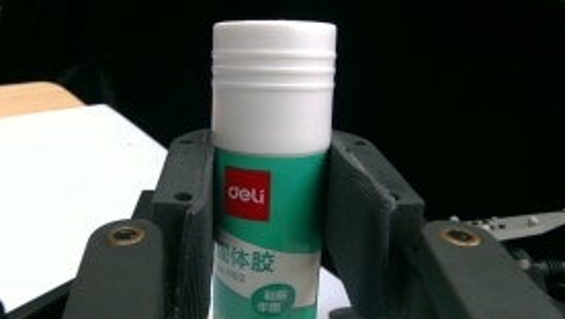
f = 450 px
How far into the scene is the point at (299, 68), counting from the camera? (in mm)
81

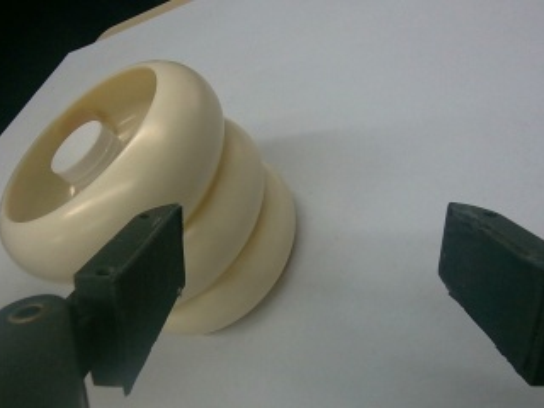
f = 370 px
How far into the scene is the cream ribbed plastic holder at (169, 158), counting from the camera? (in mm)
122

